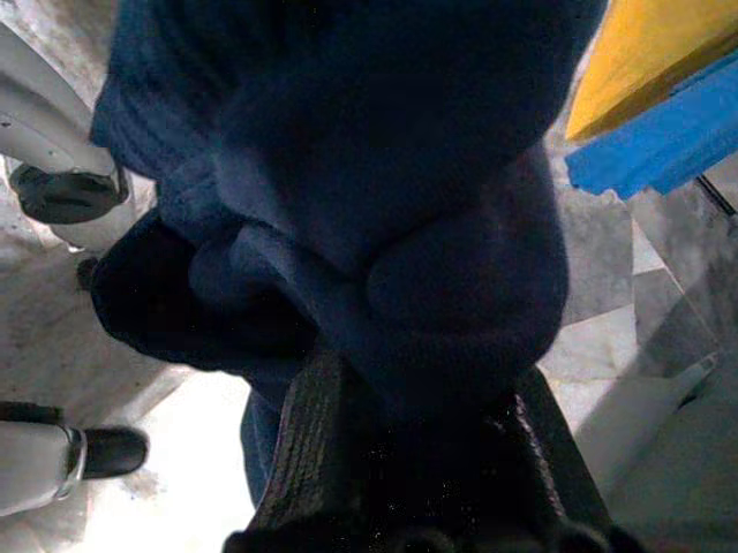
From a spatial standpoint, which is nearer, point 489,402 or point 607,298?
point 489,402

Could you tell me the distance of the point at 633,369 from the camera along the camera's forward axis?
943 mm

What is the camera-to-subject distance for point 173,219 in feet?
0.304

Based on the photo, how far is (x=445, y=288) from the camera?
54 millimetres

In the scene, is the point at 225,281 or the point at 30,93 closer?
the point at 225,281

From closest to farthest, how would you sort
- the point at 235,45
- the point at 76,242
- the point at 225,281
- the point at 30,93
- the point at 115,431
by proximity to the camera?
the point at 235,45
the point at 225,281
the point at 30,93
the point at 76,242
the point at 115,431

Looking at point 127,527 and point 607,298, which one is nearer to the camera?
point 127,527

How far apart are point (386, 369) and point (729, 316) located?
125.8 cm

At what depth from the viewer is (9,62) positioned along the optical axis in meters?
0.317

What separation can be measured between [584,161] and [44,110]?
0.808m

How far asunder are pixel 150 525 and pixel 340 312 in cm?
76.6

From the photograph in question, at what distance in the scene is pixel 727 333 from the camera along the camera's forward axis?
1.013m

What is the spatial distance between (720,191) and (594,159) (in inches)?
21.73

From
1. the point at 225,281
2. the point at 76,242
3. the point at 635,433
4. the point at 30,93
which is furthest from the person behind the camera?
the point at 635,433

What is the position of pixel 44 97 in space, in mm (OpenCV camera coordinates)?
(-243, -131, 346)

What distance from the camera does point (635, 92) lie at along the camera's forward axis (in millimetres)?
793

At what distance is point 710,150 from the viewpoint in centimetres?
72.2

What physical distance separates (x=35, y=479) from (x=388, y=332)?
448 mm

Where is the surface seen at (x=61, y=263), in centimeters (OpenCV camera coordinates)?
(-48.0, -1.3, 72.0)

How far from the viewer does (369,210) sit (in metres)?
0.055

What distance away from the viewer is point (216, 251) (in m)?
0.090

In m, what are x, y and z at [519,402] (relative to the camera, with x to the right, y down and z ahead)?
(0.020, 0.017, 0.060)

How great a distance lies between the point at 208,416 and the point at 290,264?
0.730 metres
